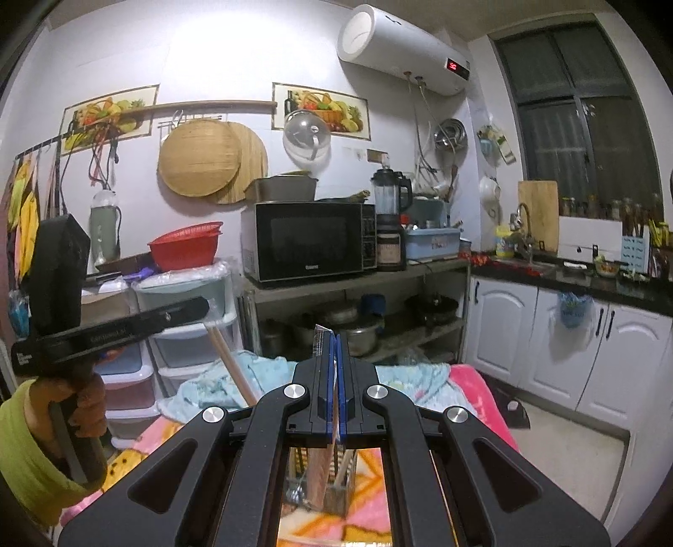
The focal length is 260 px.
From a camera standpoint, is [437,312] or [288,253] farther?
[437,312]

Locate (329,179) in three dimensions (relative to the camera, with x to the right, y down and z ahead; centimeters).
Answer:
(-2.5, -49.6, 126.7)

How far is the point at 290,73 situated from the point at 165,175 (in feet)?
2.758

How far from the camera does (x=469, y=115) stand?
1.343 metres

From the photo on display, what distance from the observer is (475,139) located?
1381 mm

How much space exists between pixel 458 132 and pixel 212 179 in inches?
58.15

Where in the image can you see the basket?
(339, 501)

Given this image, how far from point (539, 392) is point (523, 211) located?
3.454ft

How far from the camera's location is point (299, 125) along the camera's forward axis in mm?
1096

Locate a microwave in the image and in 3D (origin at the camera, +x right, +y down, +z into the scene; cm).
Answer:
(307, 240), at (-8.9, -12.1, 86.7)

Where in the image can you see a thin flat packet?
(322, 335)

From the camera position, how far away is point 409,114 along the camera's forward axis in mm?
1432

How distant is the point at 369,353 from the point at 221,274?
27.26 inches

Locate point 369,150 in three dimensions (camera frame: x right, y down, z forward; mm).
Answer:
(204, -724, 1350)

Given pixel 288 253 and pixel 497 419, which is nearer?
pixel 497 419

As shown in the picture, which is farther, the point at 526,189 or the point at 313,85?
the point at 526,189

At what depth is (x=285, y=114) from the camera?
1.100 m

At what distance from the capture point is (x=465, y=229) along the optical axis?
1587mm

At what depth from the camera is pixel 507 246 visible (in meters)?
1.485

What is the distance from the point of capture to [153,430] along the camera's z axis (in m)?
0.410
